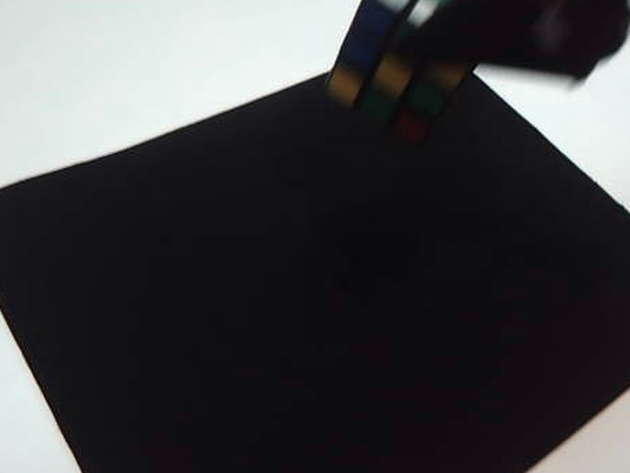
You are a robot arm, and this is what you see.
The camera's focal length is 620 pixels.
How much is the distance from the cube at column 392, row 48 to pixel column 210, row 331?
16.8 cm or so.

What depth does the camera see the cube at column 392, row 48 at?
Looks like 28.0 cm.

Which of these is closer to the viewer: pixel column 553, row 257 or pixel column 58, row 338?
It looks like pixel column 58, row 338 is nearer.

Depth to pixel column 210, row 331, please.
Looks like 33.0 cm.

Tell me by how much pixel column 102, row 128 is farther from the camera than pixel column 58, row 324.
by 8.2 cm

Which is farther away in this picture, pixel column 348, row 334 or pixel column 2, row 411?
The more distant is pixel column 348, row 334.

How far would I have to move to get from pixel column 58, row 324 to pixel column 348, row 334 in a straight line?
I'd say 15.3 cm.

